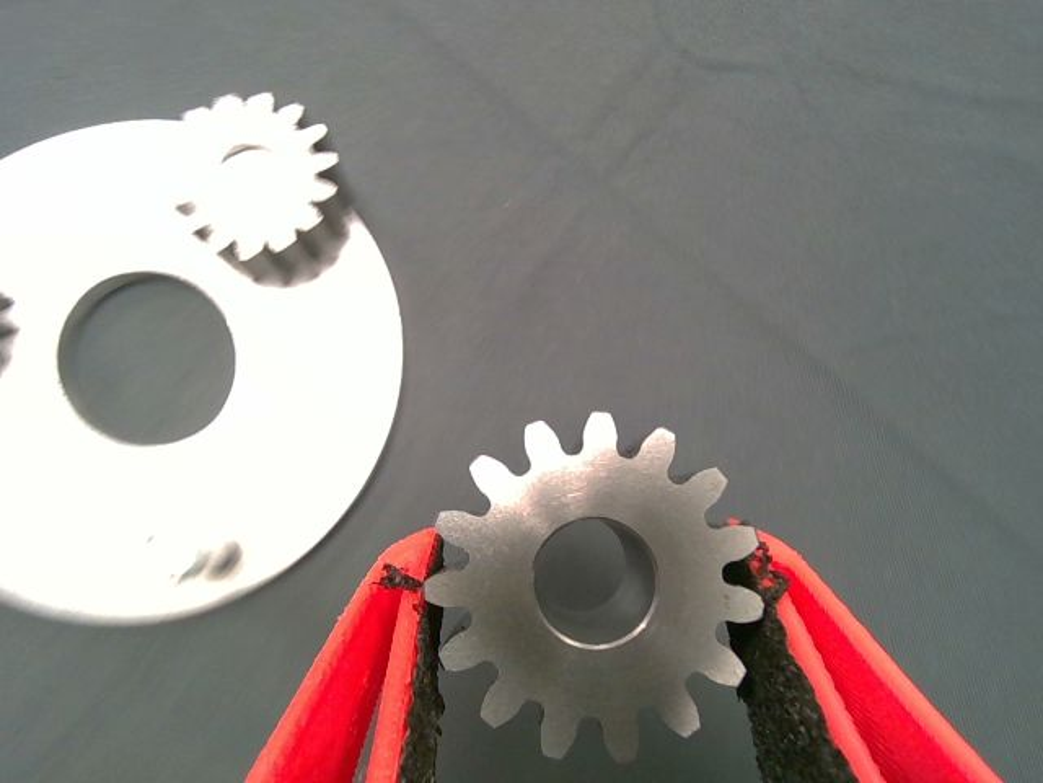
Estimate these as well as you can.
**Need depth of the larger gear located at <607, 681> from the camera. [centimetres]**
7.5cm

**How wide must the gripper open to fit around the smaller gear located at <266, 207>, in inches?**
1.4in

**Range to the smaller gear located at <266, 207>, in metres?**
0.156m

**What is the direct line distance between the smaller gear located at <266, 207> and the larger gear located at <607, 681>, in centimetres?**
13.7cm

